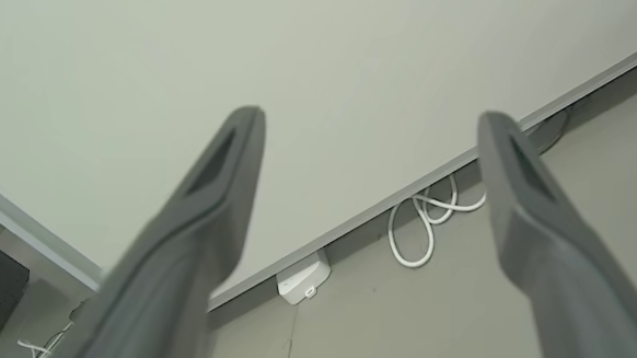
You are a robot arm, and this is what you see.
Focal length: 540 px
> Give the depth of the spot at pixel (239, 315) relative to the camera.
1.077 metres
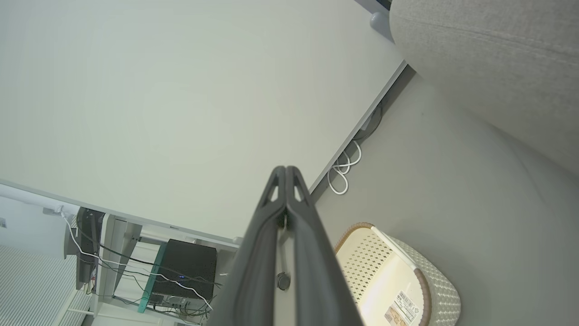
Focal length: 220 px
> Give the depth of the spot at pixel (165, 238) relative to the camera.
2.150 metres
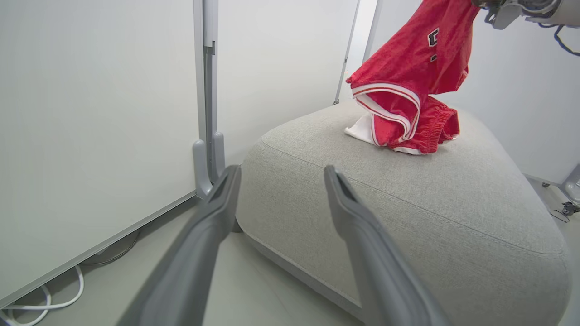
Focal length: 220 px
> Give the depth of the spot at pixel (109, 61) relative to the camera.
0.386 metres
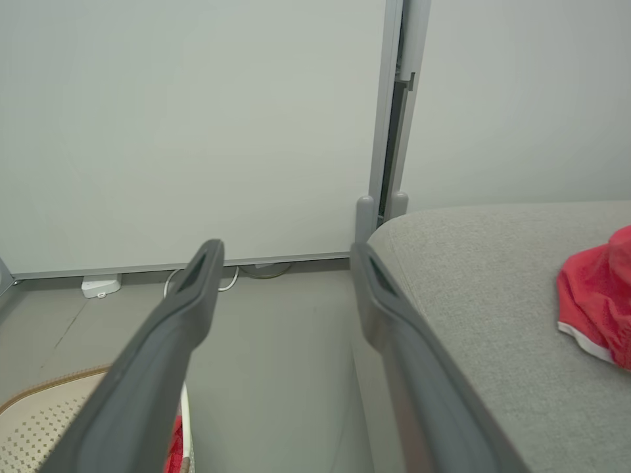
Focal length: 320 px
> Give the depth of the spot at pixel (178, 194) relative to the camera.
0.702 metres
